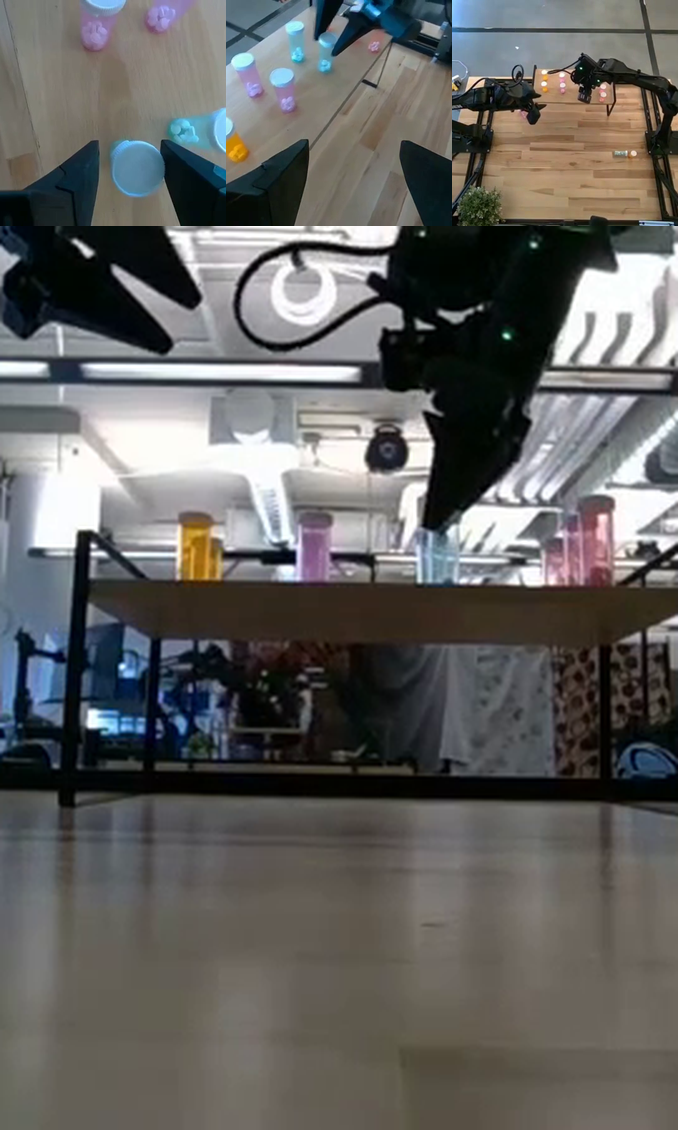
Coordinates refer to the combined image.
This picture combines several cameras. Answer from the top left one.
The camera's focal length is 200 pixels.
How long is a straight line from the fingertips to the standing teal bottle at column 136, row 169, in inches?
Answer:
0.6 inches.
